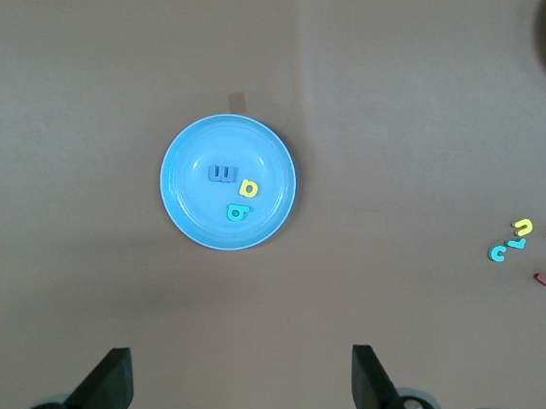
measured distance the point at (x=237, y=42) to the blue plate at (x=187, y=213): 26.1 centimeters.
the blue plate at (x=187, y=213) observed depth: 55.9 centimeters.
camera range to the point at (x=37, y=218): 56.7 centimeters.
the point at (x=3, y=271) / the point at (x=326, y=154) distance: 53.8 centimeters.
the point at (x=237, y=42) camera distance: 54.3 centimeters.
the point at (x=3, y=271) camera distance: 57.6 centimeters.
